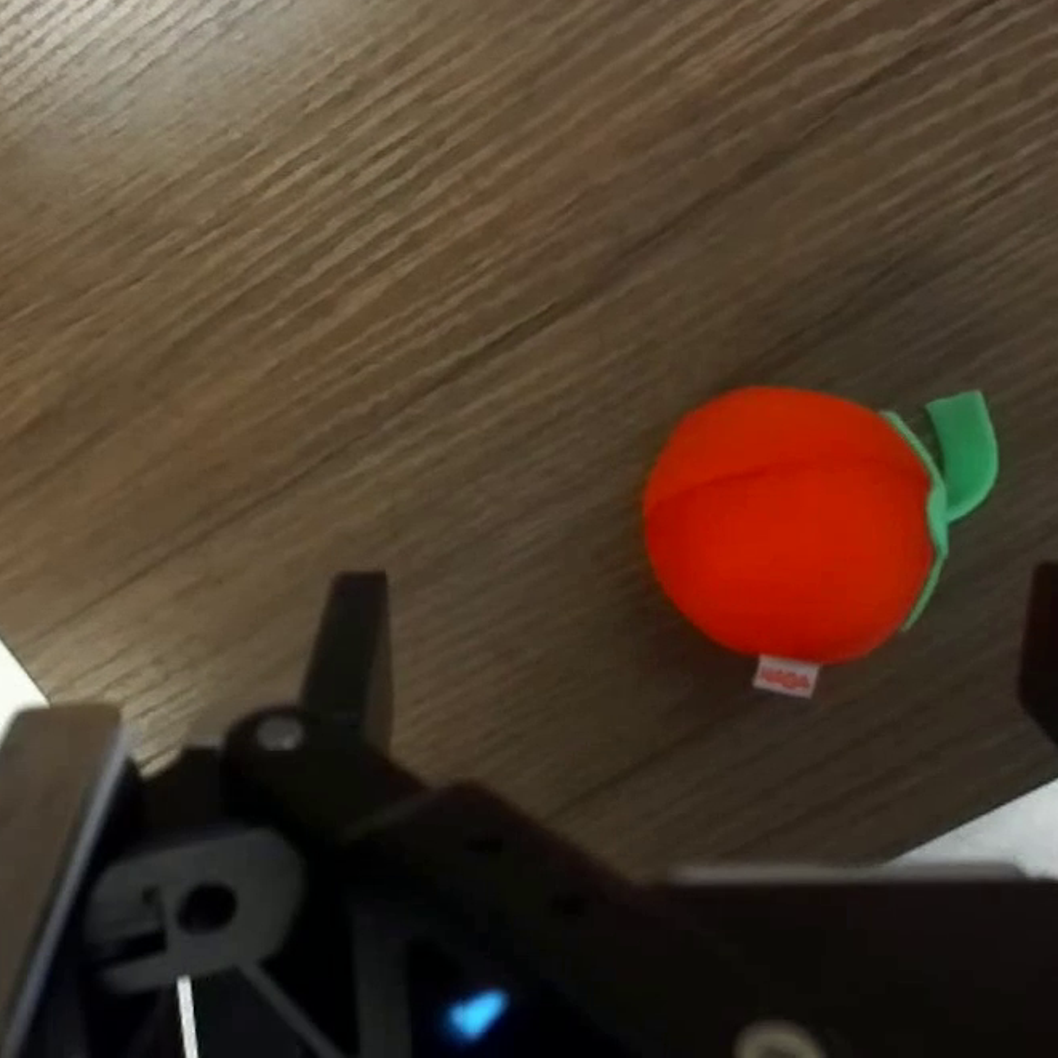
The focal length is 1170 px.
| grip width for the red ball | 0.06 meters. |
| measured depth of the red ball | 0.21 meters. |
